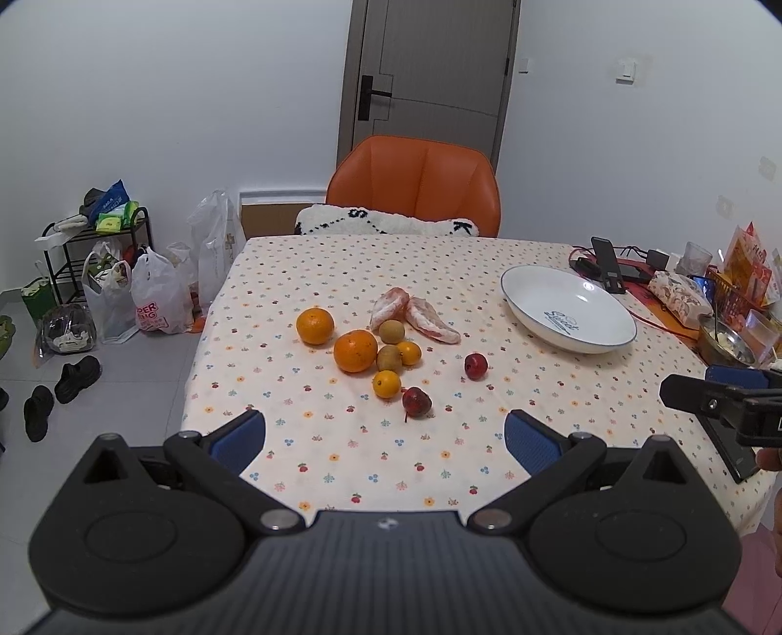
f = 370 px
**Is the small orange at (x=316, y=323) too wide for a 0.02 metres grip?**
Yes.

**To get to the small orange at (x=316, y=323), must the small red fruit at (x=476, y=365) move right or left in the picture?**
Left.

**Is the white plate at (x=566, y=309) on the right-hand or left-hand side of the small orange at (x=316, y=323) in this picture?**
Right.

